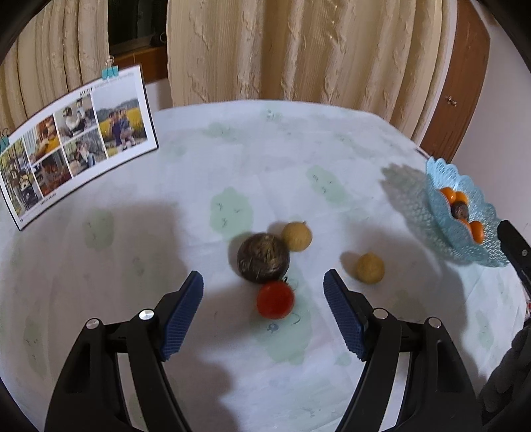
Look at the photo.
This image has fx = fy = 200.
If I'm looking through this camera, how far away is the tan fruit at (295, 233), in centimeters? Number only. 16.4
How wide is the dark brown round fruit at (262, 257), for grasping purposes, in centimeters? Number only. 3.9
i need the depth for the dark brown round fruit at (262, 257)
Give it in centimeters. Number only. 14.5
